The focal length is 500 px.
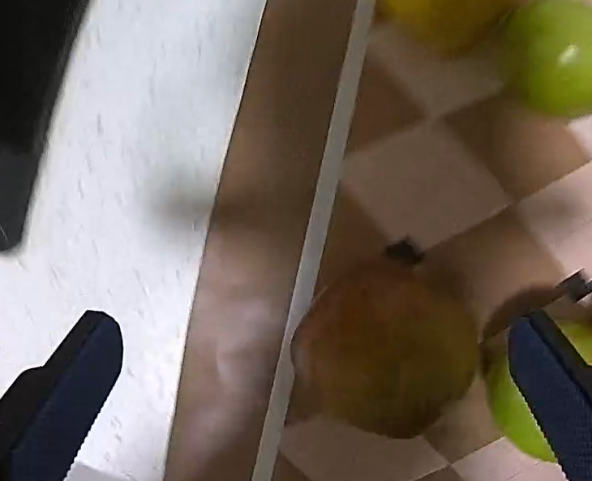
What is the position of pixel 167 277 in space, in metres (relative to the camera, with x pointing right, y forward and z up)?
(-0.056, 0.213, -0.017)

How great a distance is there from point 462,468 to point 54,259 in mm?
212

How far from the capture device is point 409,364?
0.491ft

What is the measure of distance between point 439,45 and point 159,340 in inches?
6.66

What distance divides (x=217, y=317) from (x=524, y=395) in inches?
5.39

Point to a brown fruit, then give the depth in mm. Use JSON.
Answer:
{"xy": [385, 351], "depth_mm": 152}

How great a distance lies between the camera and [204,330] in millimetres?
212

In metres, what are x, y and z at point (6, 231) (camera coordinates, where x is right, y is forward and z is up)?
(-0.142, 0.215, 0.000)

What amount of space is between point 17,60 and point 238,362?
184 millimetres

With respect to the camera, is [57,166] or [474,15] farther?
[57,166]

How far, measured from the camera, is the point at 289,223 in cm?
20.9

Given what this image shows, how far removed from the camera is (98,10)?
21.6cm

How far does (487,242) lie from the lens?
0.204 meters

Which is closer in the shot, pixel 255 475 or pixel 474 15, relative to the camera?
pixel 474 15

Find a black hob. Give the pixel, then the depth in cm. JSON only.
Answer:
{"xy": [1, 44], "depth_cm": 21.4}

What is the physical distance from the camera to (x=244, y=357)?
21.1 cm

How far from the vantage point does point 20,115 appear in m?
0.213

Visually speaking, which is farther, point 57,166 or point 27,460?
point 57,166

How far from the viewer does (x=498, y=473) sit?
8.03 inches
